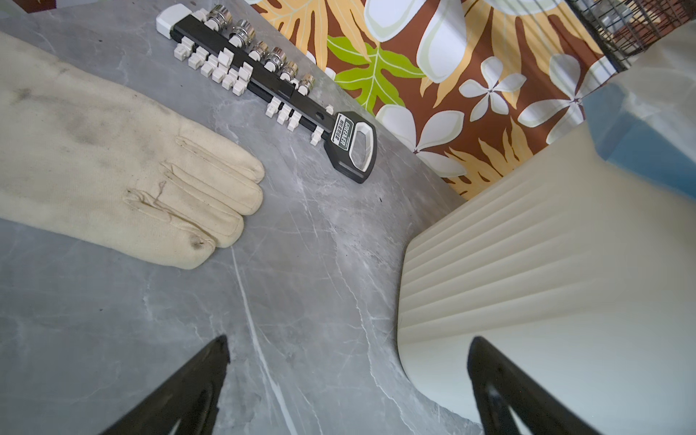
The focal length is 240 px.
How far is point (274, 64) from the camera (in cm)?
36.1
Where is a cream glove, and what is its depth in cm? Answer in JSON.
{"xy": [119, 175], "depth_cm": 19.4}
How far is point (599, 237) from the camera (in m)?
0.149
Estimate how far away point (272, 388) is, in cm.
20.1
